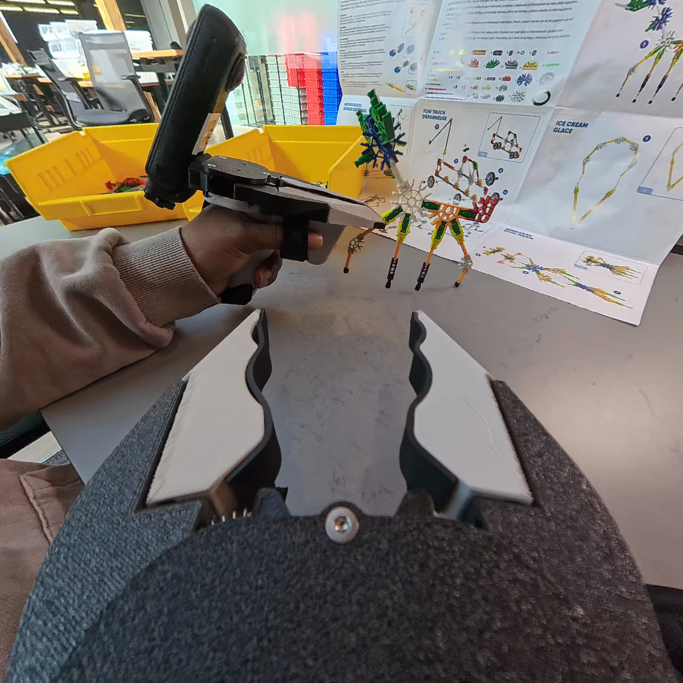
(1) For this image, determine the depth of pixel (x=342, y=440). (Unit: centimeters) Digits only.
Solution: 20.2
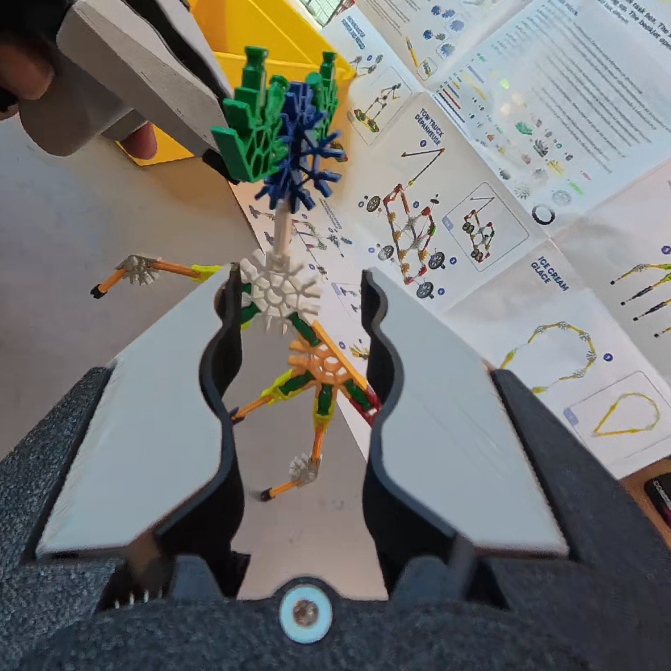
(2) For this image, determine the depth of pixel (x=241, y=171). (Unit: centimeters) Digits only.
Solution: 12.1
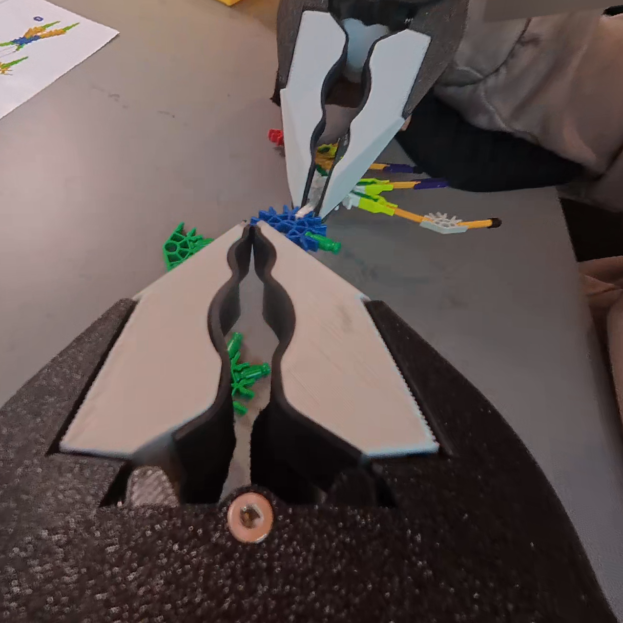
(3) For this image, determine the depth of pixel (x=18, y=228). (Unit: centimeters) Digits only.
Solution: 17.8
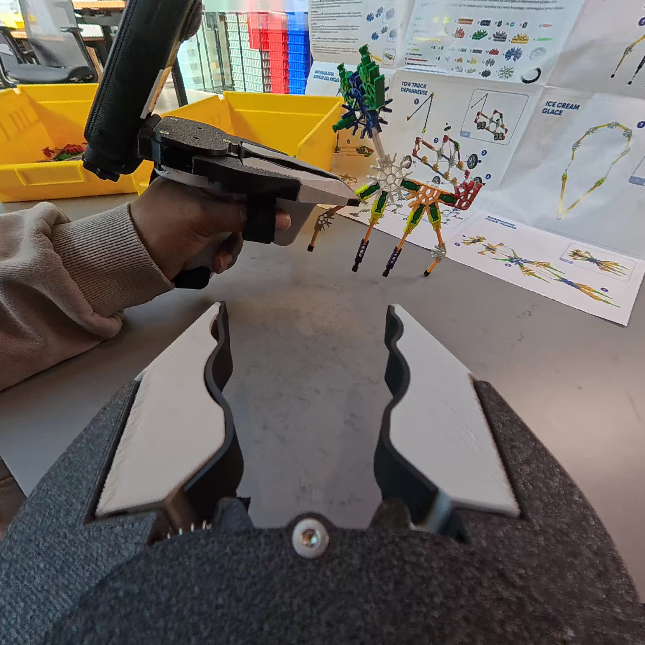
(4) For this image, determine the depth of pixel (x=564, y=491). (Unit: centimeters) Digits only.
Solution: 6.3
